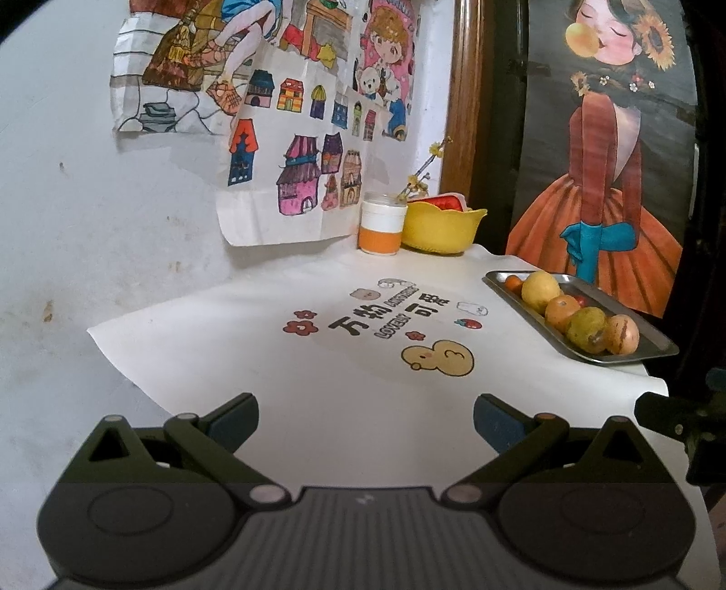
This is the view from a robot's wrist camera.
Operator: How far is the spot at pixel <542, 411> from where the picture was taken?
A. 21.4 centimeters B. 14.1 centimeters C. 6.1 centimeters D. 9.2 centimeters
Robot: A.
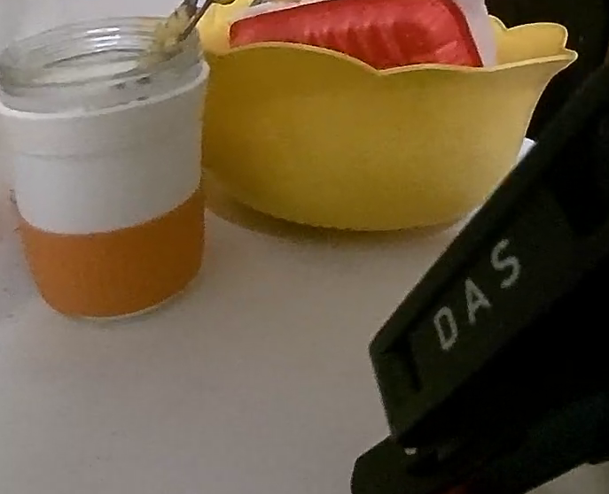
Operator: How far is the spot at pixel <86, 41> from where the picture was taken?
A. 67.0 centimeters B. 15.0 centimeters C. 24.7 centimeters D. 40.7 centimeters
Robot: C.
